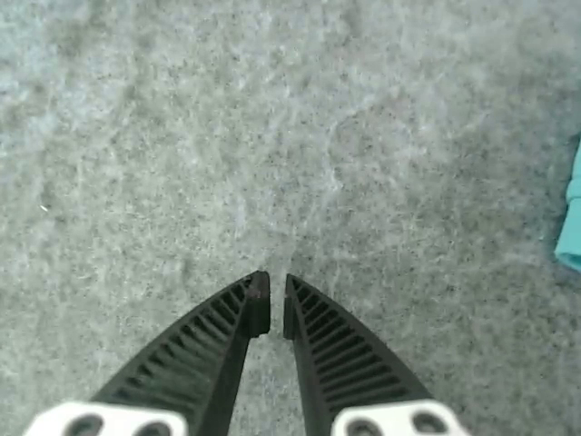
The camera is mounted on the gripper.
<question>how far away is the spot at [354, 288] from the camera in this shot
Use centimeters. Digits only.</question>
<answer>13.7</answer>
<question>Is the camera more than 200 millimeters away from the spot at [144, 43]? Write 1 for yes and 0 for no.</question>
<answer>0</answer>
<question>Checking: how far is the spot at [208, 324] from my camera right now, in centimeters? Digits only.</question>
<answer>10.2</answer>
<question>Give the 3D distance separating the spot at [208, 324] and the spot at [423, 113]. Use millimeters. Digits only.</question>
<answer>99</answer>
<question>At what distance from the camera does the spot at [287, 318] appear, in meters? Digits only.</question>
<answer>0.119</answer>
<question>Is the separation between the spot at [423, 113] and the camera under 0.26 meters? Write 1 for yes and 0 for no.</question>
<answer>1</answer>
